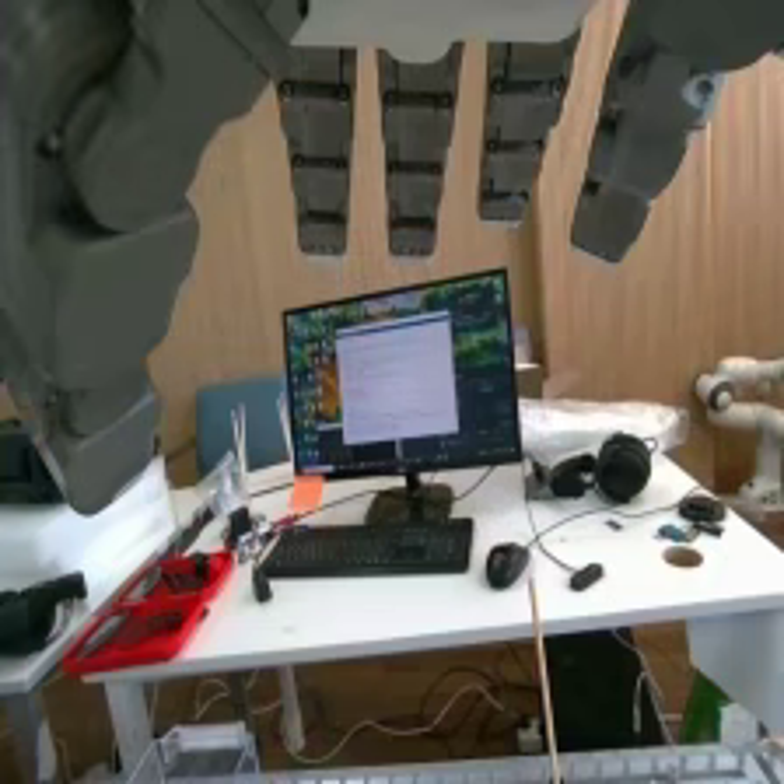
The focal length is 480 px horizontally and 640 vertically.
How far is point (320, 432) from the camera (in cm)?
117.3
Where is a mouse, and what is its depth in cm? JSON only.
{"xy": [505, 568], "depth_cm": 83.2}
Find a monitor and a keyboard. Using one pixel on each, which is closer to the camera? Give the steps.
Monitor: at (411, 383), depth ~ 111.3 cm
Keyboard: at (397, 547), depth ~ 97.8 cm
Compare the depths: 97.8 < 111.3
Closer: keyboard
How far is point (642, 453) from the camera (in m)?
1.00
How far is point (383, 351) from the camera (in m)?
1.13
